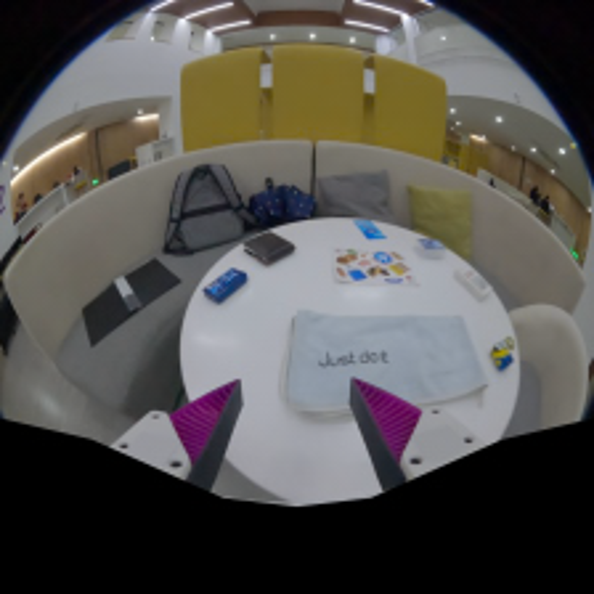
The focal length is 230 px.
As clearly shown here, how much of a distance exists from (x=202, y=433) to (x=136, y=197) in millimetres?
1253

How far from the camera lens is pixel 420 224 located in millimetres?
1161

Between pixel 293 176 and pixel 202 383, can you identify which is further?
pixel 293 176

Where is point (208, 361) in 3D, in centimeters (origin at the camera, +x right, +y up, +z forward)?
(-15.3, -11.3, 36.7)

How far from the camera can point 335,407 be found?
0.309m

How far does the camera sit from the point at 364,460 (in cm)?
24.9

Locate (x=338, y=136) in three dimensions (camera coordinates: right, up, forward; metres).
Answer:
(0.251, 0.981, 1.164)

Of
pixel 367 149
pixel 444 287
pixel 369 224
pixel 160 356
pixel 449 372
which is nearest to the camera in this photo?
pixel 449 372

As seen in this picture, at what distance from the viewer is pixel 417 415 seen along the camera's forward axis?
0.098 metres

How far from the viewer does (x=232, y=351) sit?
38.7cm

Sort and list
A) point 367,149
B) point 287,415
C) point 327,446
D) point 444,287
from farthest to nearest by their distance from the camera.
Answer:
1. point 367,149
2. point 444,287
3. point 287,415
4. point 327,446

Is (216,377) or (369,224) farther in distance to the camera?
(369,224)

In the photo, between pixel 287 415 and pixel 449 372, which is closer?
pixel 287 415

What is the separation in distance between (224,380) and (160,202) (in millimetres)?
1107

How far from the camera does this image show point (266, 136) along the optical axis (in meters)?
1.223

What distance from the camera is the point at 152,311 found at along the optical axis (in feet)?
2.498

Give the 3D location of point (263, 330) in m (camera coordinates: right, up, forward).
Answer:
(-0.062, -0.063, 0.425)

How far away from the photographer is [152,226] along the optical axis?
1.037 metres

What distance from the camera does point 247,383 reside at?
344mm

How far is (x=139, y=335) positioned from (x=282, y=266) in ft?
1.896

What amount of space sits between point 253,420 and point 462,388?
0.351 meters

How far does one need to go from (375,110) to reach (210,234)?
124.7 cm

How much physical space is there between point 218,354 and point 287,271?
26.1 cm
